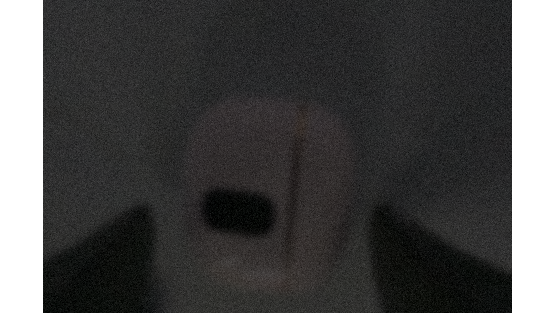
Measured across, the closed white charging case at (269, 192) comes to 4.3 centimeters.
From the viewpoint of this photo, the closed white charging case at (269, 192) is 12.7 centimeters away.
